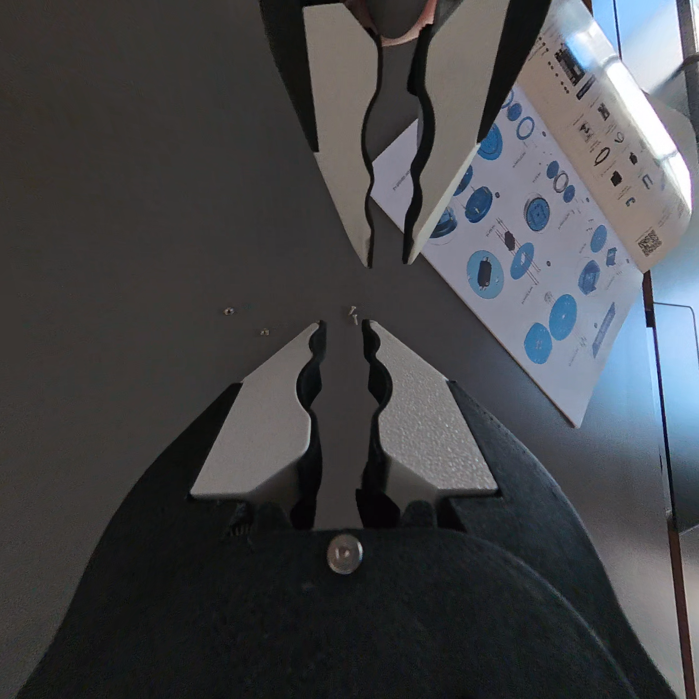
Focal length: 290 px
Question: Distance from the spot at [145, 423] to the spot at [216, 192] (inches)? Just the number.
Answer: 5.1

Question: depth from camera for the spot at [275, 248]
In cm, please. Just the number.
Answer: 17.6

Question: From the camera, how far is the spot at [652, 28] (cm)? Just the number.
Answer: 134.0

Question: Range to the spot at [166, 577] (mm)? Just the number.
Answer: 49

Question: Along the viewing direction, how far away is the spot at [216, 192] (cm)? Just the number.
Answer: 16.6

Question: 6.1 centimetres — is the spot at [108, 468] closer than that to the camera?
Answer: no

